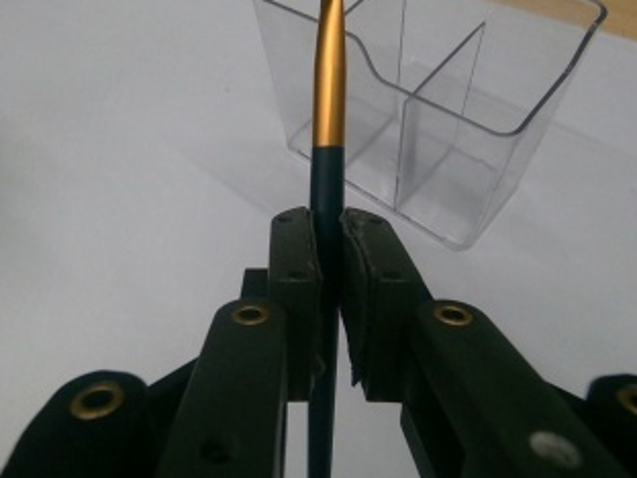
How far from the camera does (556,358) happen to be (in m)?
0.203

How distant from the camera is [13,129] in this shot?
1.018 feet

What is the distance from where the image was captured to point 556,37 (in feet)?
0.588

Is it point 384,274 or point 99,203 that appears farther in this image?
point 99,203

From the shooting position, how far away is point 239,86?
0.310m

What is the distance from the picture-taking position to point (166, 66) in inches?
12.92

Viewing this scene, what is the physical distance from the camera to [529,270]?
0.224 metres

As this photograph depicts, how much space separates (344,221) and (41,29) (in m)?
0.411

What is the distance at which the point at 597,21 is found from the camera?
0.162m

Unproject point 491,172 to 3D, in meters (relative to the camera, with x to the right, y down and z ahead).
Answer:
(0.066, -0.025, 0.174)

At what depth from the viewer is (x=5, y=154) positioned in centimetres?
29.9

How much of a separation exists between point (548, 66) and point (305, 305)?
6.81 inches

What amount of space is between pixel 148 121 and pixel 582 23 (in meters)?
0.254

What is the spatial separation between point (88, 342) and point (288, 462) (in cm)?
12.2

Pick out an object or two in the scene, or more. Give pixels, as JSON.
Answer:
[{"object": "clear organiser", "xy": [460, 105]}]

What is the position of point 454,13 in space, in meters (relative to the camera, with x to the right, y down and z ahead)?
(0.061, -0.101, 0.202)

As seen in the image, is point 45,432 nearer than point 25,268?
Yes

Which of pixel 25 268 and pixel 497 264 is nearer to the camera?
pixel 497 264
